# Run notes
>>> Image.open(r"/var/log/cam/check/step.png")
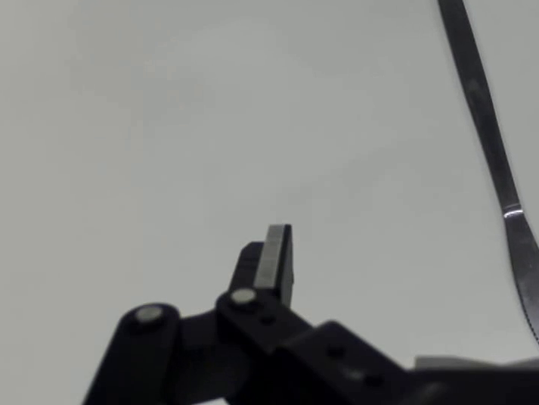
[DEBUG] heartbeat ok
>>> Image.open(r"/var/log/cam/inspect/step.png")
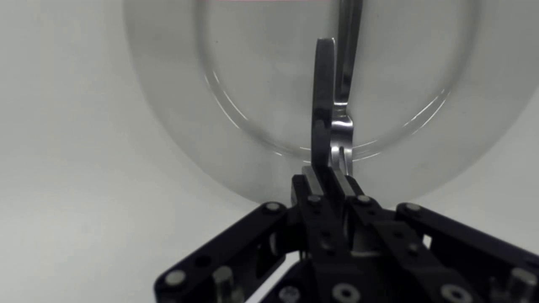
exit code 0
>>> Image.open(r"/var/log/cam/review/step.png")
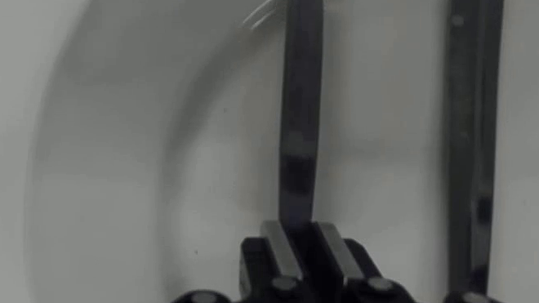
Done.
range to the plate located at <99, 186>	19.0cm
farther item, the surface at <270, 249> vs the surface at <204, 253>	the surface at <204, 253>
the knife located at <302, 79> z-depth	17.8cm
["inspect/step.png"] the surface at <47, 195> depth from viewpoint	24.0cm
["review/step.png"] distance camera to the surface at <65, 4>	18.8cm
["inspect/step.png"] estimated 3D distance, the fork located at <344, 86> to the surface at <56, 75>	20.7cm
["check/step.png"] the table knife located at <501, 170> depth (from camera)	24.4cm
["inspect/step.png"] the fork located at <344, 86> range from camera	19.6cm
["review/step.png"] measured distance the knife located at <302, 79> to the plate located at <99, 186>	7.8cm
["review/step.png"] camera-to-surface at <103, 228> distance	19.0cm
